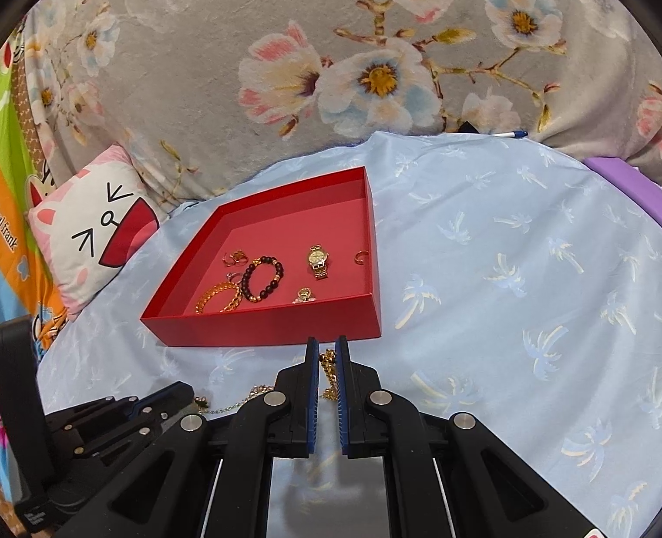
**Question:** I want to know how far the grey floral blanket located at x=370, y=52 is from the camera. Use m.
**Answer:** 0.343 m

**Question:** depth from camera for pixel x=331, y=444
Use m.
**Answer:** 0.147 m

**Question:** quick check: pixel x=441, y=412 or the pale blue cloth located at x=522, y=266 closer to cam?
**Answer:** pixel x=441, y=412

